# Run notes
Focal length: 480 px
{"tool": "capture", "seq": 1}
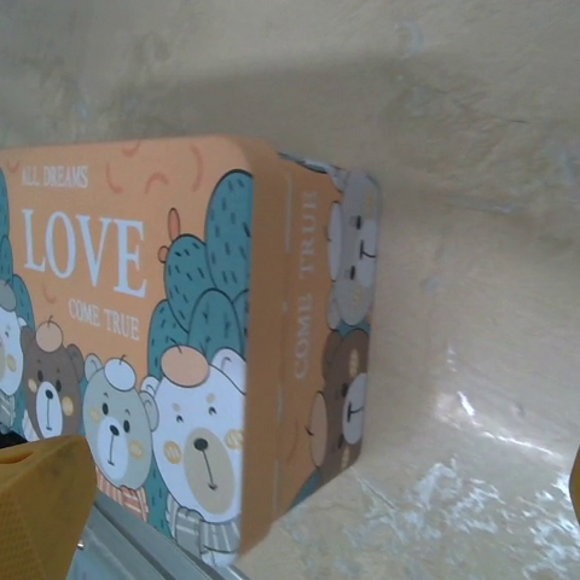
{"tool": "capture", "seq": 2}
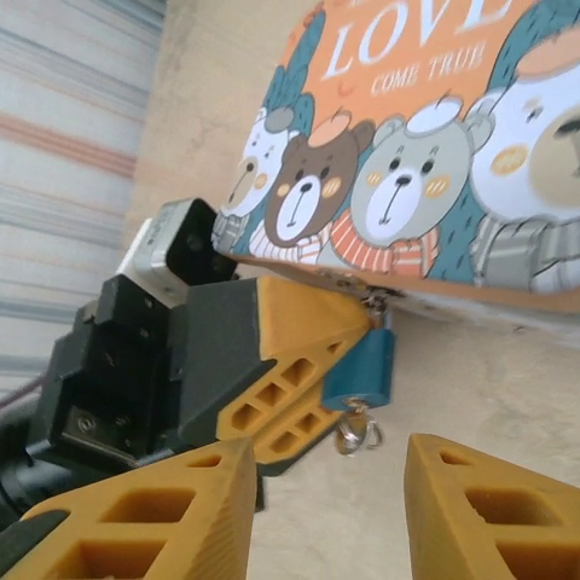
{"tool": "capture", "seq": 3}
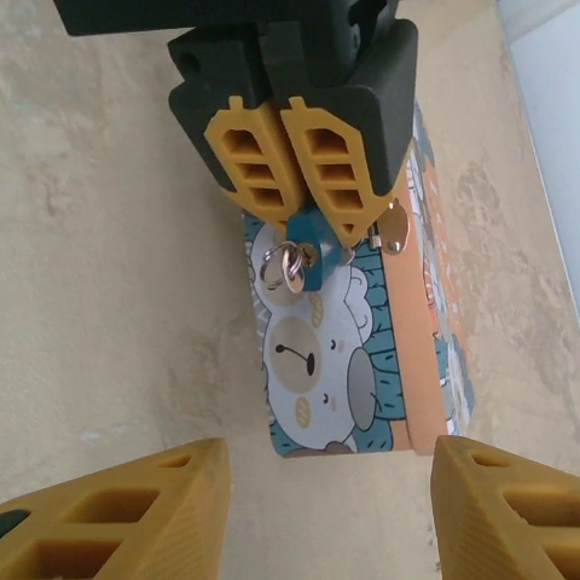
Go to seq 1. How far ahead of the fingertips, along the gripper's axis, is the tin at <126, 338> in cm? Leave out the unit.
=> 6.6
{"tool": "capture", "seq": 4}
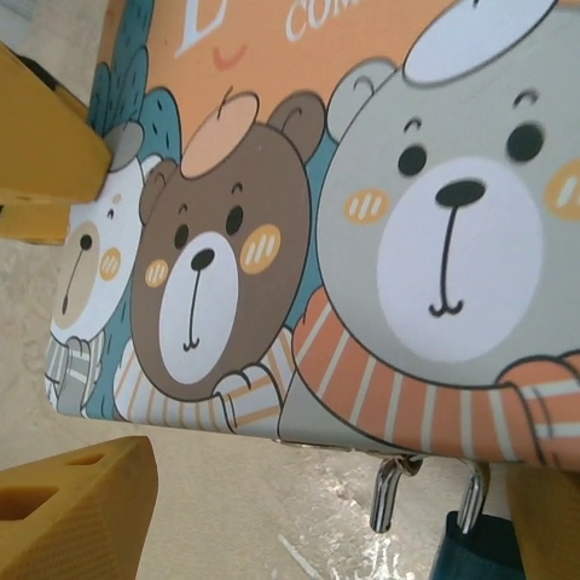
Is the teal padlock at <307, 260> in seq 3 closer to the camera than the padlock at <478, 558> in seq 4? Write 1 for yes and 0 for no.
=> 0
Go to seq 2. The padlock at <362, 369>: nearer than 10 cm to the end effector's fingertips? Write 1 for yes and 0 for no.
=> 1
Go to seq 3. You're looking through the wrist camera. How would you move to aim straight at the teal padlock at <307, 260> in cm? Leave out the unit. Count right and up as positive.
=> (-0.8, 1.4)
